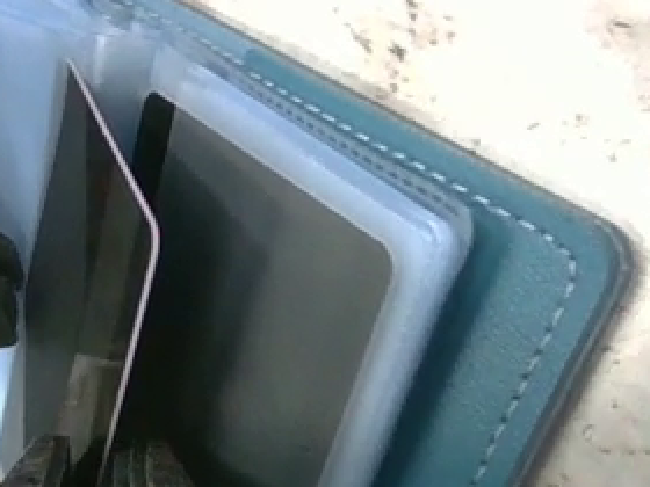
Tell me if the surface at 321,256 is beyond 8 cm from the camera.
Yes
Tell me if the surface at 627,45 is beyond 20 cm from the camera.
No
Tell me if the surface at 112,230 is beyond 9 cm from the camera.
Yes
Tell me if the surface at 42,131 is beyond 10 cm from the camera.
Yes
Tell me if the surface at 186,365 is beyond 30 cm from the camera.
No
Tell me if the surface at 588,423 is beyond 20 cm from the camera.
No
